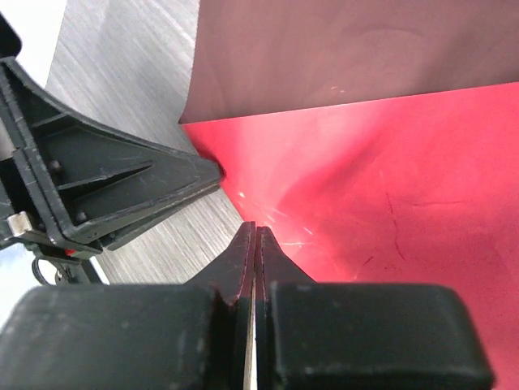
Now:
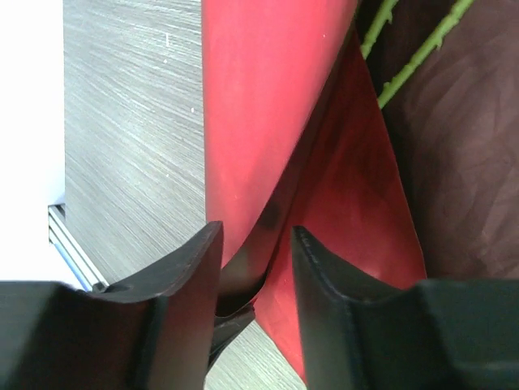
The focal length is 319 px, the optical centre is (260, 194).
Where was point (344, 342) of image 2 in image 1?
on the gripper
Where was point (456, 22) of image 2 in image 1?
out of view
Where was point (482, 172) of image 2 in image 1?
out of view
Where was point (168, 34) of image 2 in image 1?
out of view
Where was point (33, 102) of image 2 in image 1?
out of view
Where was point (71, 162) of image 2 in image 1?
[66, 59]
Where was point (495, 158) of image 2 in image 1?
out of view
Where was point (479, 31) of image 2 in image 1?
out of view
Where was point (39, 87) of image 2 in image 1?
out of view
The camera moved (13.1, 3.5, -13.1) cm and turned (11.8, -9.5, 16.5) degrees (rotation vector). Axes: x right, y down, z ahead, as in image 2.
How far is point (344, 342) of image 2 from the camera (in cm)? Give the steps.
Match in image 1: it moves with the camera, so can't triangulate
Depth by eye ≈ 5.7 cm
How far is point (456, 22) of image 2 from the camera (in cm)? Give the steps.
Match in image 1: out of view, so can't triangulate
Depth by eye ≈ 13.4 cm
